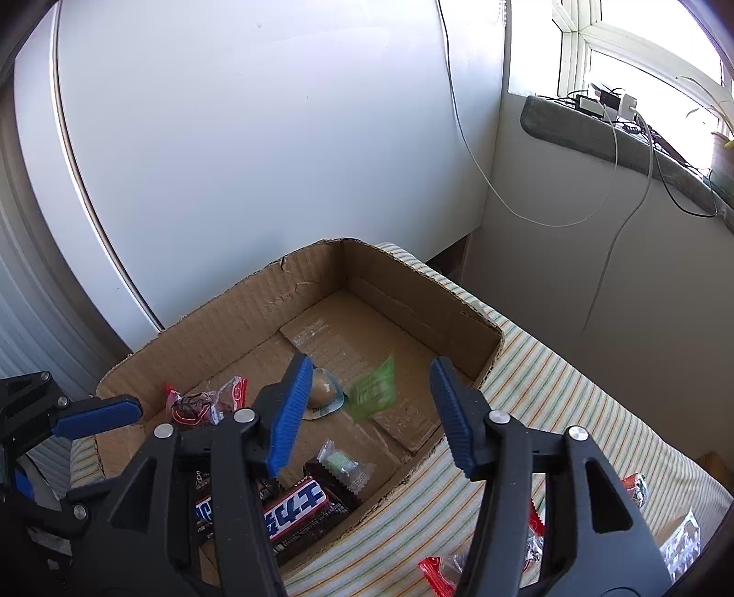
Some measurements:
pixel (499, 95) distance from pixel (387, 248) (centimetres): 39.6
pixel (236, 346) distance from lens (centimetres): 21.5
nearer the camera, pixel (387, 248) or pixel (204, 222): pixel (204, 222)
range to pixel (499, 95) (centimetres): 39.8
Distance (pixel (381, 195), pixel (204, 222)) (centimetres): 22.2
